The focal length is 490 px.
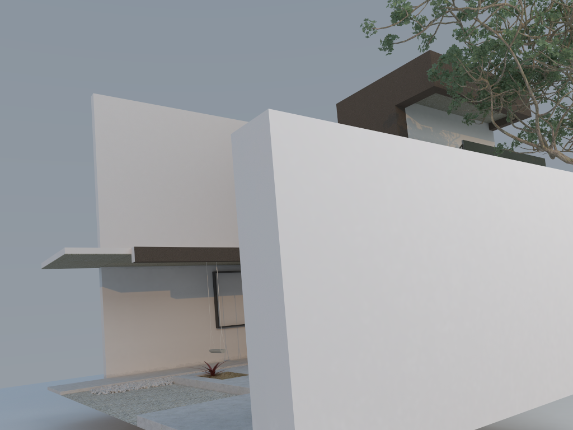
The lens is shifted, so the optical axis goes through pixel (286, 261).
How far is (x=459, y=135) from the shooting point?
11.6 meters

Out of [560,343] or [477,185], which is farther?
[560,343]

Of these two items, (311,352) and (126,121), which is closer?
(311,352)

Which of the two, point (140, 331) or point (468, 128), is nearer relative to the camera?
point (140, 331)

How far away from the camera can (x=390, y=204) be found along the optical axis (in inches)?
146

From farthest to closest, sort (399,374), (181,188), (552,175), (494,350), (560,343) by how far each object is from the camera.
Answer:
(181,188) → (552,175) → (560,343) → (494,350) → (399,374)

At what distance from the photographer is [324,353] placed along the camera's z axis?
316cm

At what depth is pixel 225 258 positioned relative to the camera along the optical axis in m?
9.29

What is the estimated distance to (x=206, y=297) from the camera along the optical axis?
1111cm

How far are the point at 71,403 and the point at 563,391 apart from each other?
10.2 meters

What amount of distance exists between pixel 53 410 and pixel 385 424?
31.1ft

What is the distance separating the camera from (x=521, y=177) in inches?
193

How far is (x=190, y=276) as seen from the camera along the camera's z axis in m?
11.0

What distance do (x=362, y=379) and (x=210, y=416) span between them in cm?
208

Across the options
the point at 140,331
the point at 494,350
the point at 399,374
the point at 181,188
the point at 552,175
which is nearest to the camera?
the point at 399,374

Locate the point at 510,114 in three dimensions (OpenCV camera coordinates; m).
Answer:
(4.17, -2.75, 9.23)

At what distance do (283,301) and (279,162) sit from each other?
0.88 m

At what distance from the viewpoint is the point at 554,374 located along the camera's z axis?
189 inches

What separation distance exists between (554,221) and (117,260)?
276 inches

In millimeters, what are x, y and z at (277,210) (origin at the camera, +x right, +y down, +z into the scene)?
(-54, -318, 3088)

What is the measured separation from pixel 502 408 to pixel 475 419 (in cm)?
40

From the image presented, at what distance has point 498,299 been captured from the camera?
440 cm

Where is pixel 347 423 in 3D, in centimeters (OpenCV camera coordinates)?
(39, 105, 320)
